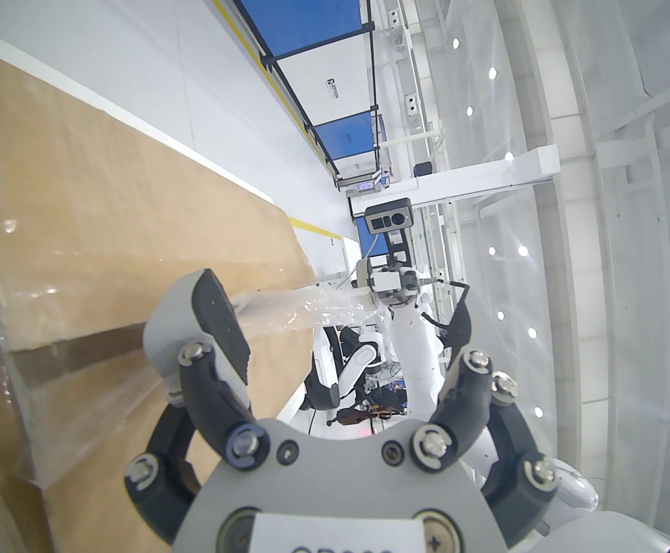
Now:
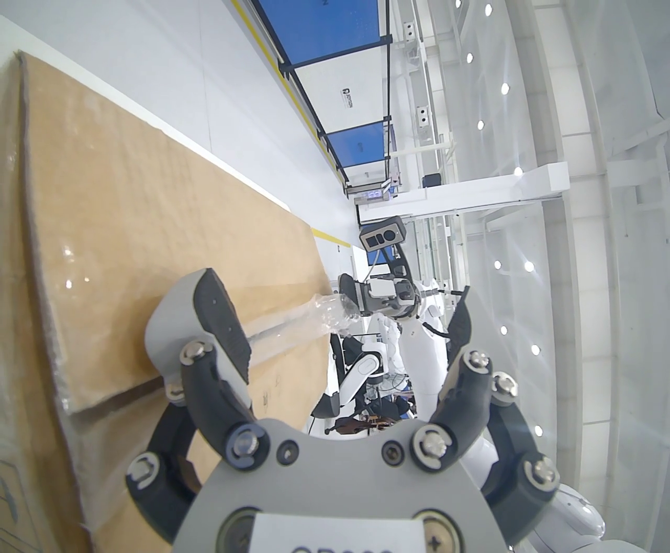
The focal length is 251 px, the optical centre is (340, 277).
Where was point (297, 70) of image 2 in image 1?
[280, 62]
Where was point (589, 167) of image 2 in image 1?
[579, 149]
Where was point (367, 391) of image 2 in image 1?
[367, 381]
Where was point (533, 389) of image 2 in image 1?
[531, 372]
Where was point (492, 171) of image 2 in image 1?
[483, 157]
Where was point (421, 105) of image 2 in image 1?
[409, 93]
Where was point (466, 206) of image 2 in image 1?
[458, 193]
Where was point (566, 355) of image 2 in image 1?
[563, 337]
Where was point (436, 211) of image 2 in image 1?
[428, 200]
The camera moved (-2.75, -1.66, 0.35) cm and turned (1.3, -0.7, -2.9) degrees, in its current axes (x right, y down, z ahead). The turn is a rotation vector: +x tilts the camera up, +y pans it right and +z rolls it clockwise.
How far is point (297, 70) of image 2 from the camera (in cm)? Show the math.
Same point in image 1: (280, 62)
Lens distortion: too large to triangulate
Depth by eye: about 261.9 cm
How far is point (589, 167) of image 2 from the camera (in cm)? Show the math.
Same point in image 1: (579, 149)
Lens distortion: too large to triangulate
Depth by eye: about 477.6 cm
